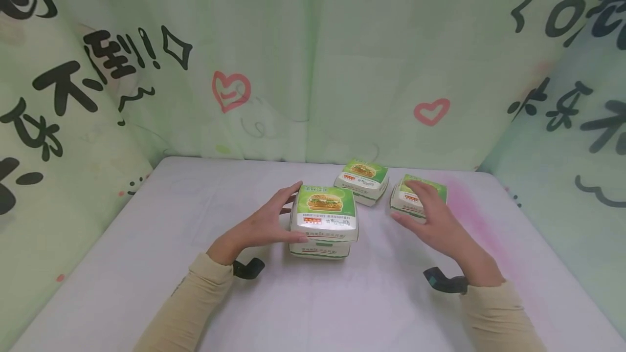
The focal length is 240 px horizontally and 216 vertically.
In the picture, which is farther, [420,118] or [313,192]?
[420,118]

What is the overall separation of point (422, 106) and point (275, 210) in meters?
0.455

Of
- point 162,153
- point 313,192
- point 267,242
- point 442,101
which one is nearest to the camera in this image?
point 267,242

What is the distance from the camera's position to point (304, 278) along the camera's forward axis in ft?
1.538

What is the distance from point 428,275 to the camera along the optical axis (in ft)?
1.285

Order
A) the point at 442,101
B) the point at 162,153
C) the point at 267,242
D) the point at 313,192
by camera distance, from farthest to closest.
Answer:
the point at 162,153 > the point at 442,101 > the point at 313,192 > the point at 267,242

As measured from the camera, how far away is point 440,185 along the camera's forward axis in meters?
0.559

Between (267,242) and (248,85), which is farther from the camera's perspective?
(248,85)

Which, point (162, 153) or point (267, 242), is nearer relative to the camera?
point (267, 242)

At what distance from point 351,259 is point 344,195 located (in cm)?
16.2

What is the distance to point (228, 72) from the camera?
1.848ft

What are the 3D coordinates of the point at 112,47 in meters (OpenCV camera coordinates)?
(-0.418, -0.310, 0.518)

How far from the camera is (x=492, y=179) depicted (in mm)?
696

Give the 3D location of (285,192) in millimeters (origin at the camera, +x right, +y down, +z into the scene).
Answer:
(-37, 35, 447)

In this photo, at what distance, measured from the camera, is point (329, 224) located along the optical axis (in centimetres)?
40.0

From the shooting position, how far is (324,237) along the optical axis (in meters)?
0.403

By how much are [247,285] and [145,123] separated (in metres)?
0.551

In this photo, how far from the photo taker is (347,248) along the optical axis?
0.457 m

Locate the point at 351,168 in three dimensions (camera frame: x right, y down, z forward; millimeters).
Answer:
(118, -20, 610)

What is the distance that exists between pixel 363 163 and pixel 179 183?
495mm

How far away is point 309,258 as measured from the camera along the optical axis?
0.488m

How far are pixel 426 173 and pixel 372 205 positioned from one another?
0.246 m

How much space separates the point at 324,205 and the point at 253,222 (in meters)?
0.128
